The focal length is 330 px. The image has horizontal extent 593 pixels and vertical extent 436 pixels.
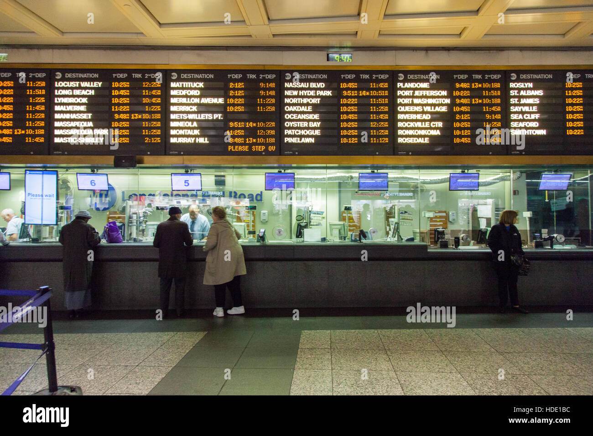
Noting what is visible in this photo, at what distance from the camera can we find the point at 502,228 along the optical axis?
5.43 meters

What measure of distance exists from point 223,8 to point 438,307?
5.64 metres

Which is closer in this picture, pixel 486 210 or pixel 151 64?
pixel 151 64

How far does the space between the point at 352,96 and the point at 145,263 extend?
445 centimetres

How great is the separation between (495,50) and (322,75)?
3.02 meters

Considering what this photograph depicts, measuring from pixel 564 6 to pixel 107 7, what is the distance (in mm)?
6260

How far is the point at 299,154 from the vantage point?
538 cm

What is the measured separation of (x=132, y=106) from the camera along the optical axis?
5359 mm

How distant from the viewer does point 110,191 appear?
7.24 metres

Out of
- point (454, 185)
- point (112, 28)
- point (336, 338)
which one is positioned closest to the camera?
point (336, 338)

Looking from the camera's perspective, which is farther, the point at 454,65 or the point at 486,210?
the point at 486,210

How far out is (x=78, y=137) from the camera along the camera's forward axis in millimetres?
5324

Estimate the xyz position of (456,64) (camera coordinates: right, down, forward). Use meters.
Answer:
(2.69, -2.57, 5.56)

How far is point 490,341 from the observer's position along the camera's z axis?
4113 mm

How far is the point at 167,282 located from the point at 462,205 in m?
6.29

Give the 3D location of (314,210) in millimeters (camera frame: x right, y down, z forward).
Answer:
(396, -176, 7266)

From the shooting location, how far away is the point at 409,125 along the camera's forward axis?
5406 mm

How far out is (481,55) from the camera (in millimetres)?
5641

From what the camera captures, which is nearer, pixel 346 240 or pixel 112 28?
pixel 112 28

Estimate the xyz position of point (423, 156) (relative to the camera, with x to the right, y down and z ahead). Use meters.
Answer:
(2.07, -1.00, 5.41)

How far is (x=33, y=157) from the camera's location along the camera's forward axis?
530 cm

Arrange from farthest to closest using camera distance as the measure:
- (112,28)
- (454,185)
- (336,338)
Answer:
(454,185), (112,28), (336,338)
